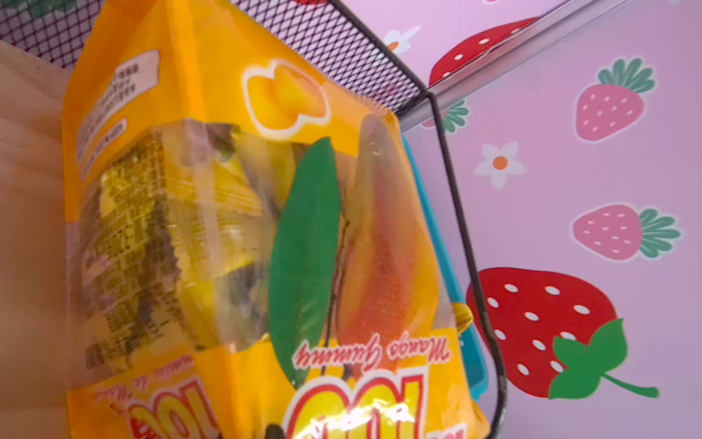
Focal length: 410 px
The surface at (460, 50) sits 0.577 m from the camera.
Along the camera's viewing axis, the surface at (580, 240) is 0.616 m out.
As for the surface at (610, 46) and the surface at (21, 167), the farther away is the surface at (610, 46).
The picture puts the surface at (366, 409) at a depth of 0.108 m.
